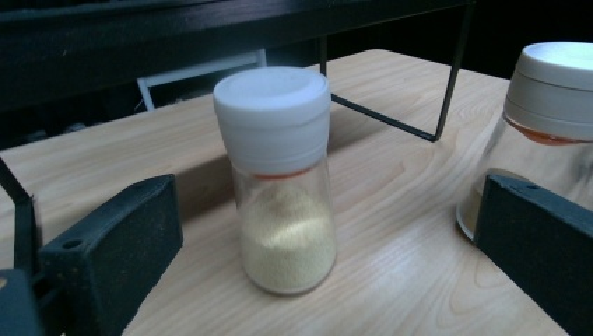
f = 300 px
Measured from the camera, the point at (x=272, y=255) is 17.7 centimetres away.
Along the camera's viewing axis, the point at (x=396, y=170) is 29.0 centimetres out.
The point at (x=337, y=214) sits 24.5 centimetres from the camera.
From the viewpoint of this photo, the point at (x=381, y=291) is 18.8 centimetres away.
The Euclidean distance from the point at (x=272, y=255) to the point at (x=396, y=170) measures 16.6 centimetres.
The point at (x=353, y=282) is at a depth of 19.5 centimetres.
